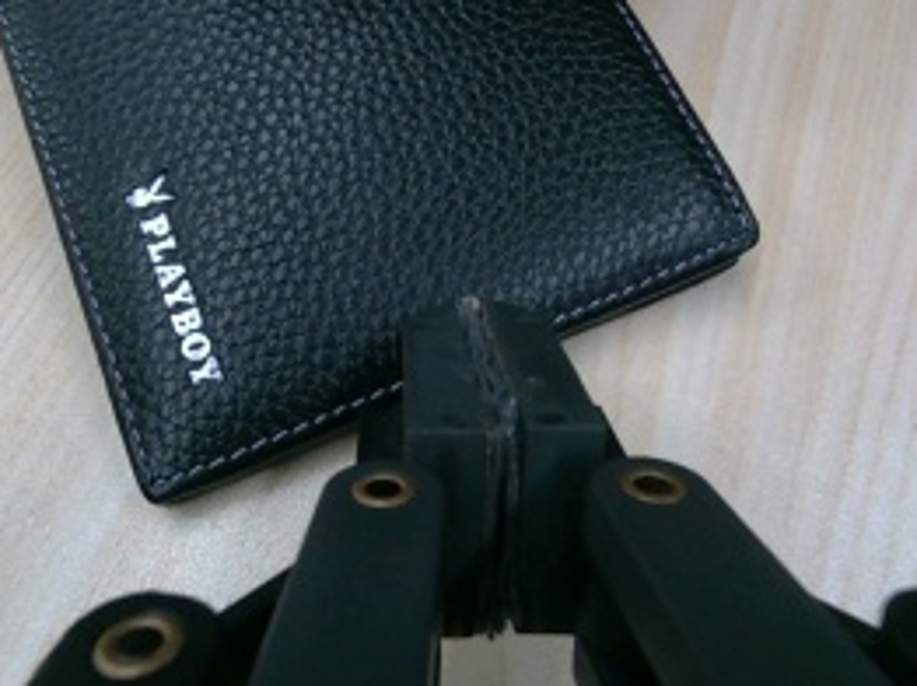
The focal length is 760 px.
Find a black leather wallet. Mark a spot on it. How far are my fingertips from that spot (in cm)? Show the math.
Where the fingertips would meet: pixel (474, 362), depth ≈ 11.4 cm
Black leather wallet: pixel (362, 117), depth ≈ 12.0 cm
Ahead = object depth − fingertip depth = 12.0 − 11.4 = 0.6 cm
Right of the fingertips ≈ -1.7 cm
Down from the fingertips ≈ -3.8 cm
Distance = √(ahead² + right² + down²) = √(0.6² + (-1.7)² + (-3.8)²) = 4.2 cm
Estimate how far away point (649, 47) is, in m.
0.125
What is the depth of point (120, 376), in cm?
10.8
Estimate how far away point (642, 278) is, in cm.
11.2
